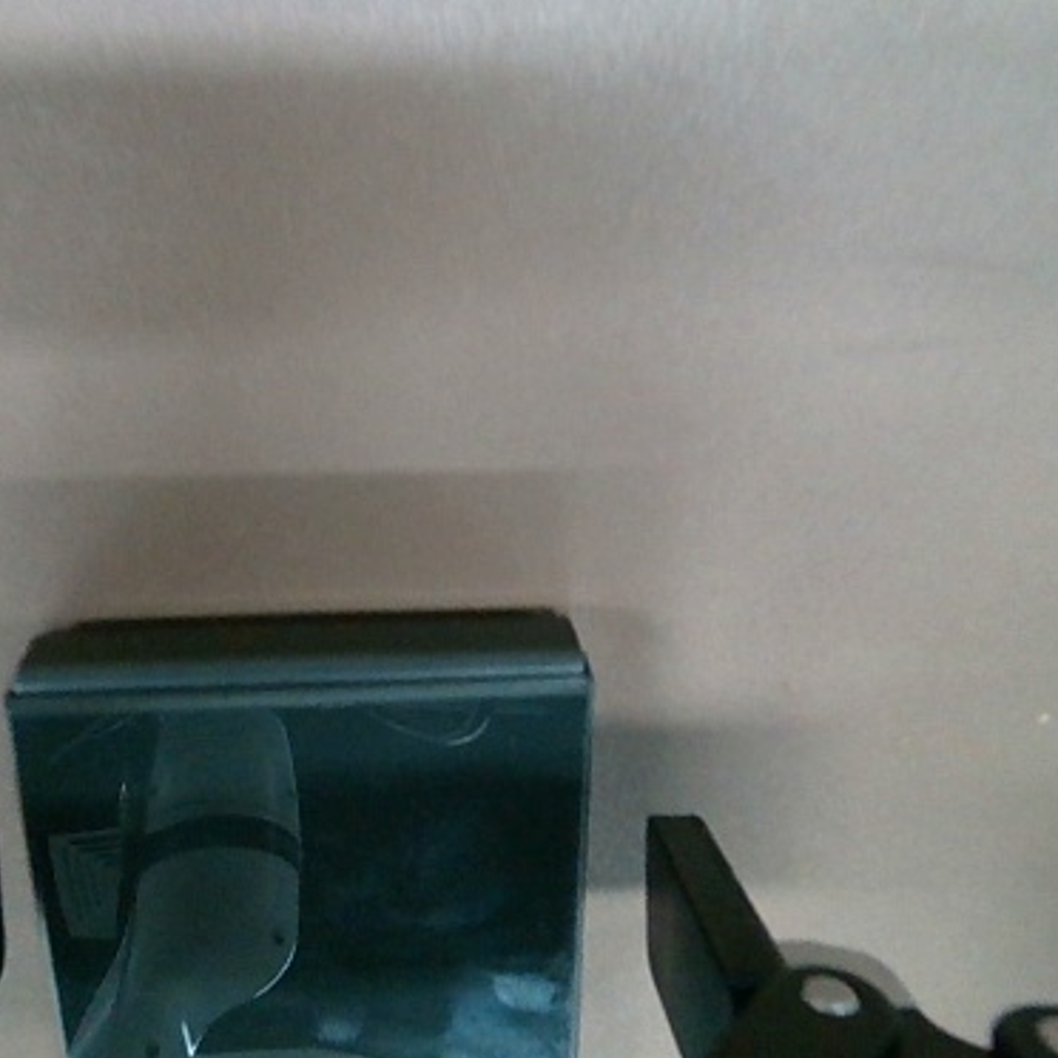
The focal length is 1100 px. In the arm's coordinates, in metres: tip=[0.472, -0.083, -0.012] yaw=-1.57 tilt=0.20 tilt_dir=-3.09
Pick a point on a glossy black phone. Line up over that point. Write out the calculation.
Glossy black phone: at (297, 860)
Going straight down, the gripper lands at: (324, 840)
Offset right in the image ≈ -0.002 m
Offset up in the image ≈ 0.015 m
Image right, in the arm's axes = (cos(yaw), sin(yaw)) = (cos(-1.57), sin(-1.57)) = (0.001, -1.000)
Image up, in the arm's axes = (-sin(yaw), cos(yaw)) = (1.000, 0.001)
Move = offset right × image right + offset up × image up = -0.002 × (0.001, -1.000) + 0.015 × (1.000, 0.001) = (0.015, 0.002) m
New position = tip + move = (0.472, -0.083) + (0.015, 0.002) = (0.487, -0.081) m
Distance to move = √(0.015² + 0.002²) = 0.015 m
Lined up to begin with (within 0.02 m)? 0.015 < 0.02, so yes
